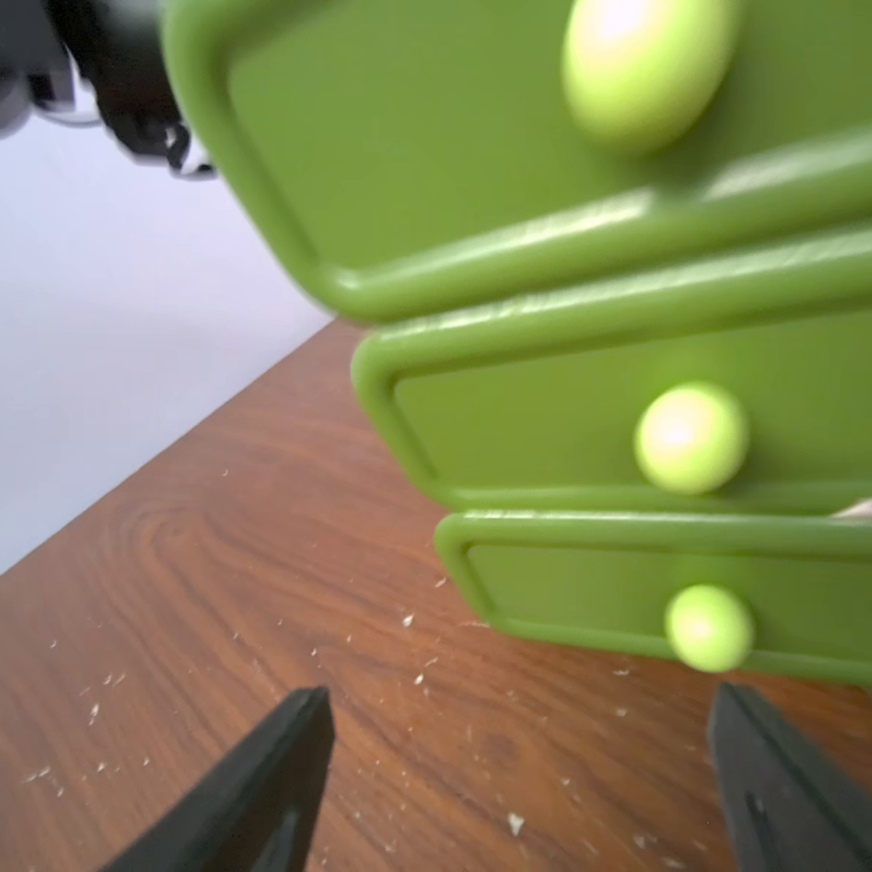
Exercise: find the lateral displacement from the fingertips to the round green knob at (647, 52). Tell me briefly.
2.1 cm to the right, more or less.
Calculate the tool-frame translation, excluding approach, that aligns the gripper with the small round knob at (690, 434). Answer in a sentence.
Move the gripper 4.1 cm to the right and 4.3 cm up.
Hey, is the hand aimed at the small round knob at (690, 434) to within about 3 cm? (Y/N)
N.
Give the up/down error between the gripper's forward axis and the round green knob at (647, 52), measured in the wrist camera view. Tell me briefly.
You need 10.3 cm up.
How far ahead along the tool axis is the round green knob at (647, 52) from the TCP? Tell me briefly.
2.2 cm more.
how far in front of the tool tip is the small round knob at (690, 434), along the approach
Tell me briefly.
I'd say 3.0 cm.
